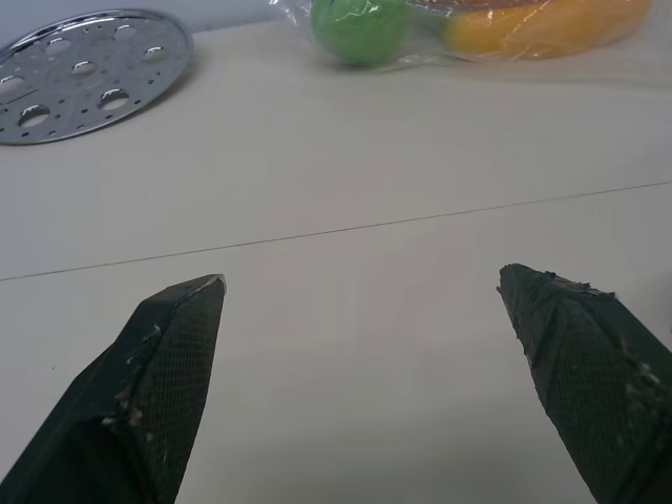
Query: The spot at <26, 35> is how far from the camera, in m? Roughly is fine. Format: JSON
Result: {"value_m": 0.41}
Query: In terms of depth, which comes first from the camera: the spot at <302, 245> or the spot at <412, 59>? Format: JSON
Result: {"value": "spot at <302, 245>"}
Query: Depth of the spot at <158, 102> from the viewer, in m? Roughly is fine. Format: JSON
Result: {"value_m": 0.34}
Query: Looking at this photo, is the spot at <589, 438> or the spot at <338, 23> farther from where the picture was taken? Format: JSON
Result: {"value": "spot at <338, 23>"}
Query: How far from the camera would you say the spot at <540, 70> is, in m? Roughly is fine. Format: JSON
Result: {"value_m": 0.31}
